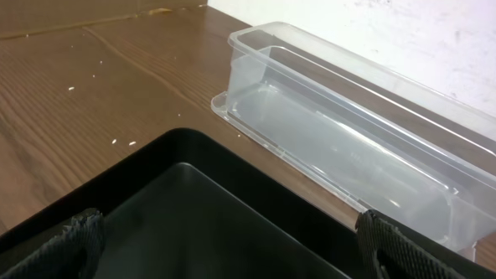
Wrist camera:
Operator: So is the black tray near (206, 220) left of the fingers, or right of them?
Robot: left
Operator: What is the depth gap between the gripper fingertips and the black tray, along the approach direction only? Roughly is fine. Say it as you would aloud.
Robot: one hundred eight millimetres
